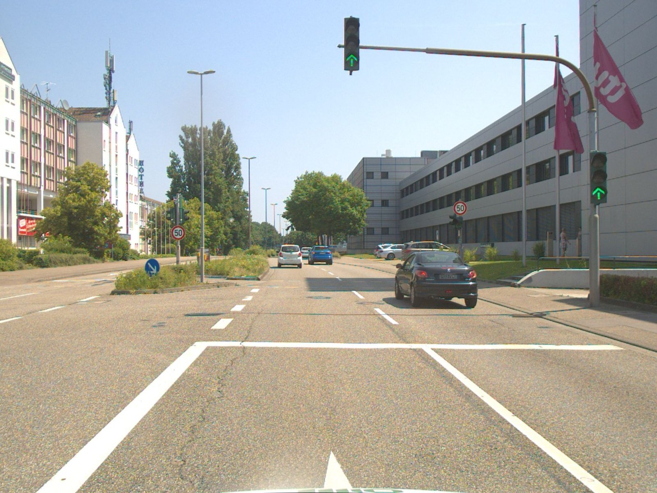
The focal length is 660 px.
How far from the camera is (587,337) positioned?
37.3 feet

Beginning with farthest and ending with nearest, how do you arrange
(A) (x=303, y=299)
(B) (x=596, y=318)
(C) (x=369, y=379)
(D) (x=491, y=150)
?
(D) (x=491, y=150) > (A) (x=303, y=299) > (B) (x=596, y=318) > (C) (x=369, y=379)

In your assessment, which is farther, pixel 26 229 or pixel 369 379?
pixel 26 229

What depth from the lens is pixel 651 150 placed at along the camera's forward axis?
2760cm

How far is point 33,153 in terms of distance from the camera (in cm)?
6844

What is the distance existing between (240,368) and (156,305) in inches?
359

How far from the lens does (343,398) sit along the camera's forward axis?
680 centimetres

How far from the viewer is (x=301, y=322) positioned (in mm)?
13262

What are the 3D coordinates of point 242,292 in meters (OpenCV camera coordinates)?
(-2.78, 1.43, 21.48)

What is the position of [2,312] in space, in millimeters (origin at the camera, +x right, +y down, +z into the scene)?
(-8277, 1589, 16656)

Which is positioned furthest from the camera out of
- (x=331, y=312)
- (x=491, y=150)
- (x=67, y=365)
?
(x=491, y=150)

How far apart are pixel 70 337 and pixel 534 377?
24.1 feet

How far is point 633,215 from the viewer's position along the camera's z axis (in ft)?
95.6

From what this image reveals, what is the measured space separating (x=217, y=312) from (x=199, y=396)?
8.43 metres

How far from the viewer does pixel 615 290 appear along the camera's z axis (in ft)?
54.2

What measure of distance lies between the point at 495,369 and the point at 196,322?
661 centimetres

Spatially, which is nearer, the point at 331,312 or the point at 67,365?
the point at 67,365

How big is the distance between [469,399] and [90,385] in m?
4.02

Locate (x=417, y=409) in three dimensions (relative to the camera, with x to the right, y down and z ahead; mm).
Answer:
(848, 1483, 6357)

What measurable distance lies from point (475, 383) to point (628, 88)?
26011 millimetres

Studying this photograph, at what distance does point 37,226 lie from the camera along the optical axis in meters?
59.4

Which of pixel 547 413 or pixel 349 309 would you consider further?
pixel 349 309

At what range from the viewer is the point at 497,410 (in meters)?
6.40
